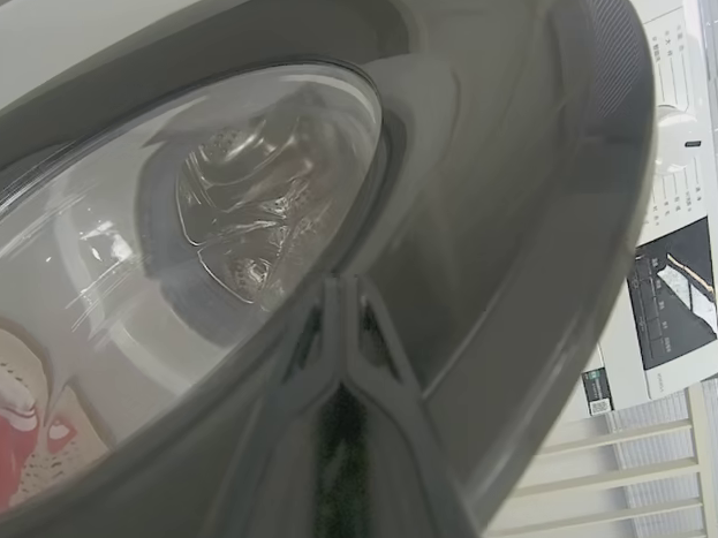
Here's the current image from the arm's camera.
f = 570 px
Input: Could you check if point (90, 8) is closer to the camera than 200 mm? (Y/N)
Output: N
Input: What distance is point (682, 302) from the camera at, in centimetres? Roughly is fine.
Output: 55 cm.
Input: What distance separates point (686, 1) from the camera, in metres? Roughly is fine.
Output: Depth: 0.39 m.
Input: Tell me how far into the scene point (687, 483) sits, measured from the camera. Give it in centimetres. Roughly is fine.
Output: Its depth is about 174 cm.
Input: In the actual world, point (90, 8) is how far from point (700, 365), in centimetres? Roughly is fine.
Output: About 66 cm, straight-line.
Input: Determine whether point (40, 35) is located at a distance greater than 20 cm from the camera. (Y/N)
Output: Y
